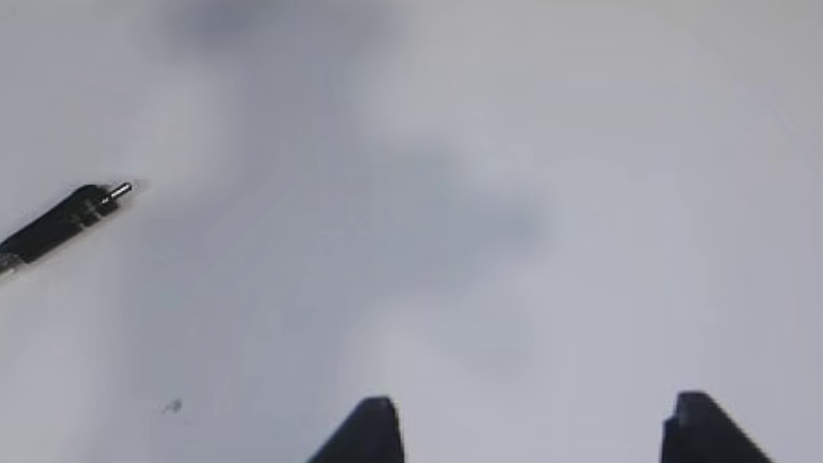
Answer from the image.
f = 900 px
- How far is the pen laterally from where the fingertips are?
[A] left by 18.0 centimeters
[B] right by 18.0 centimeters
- A
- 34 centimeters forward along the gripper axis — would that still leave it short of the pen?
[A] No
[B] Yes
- A
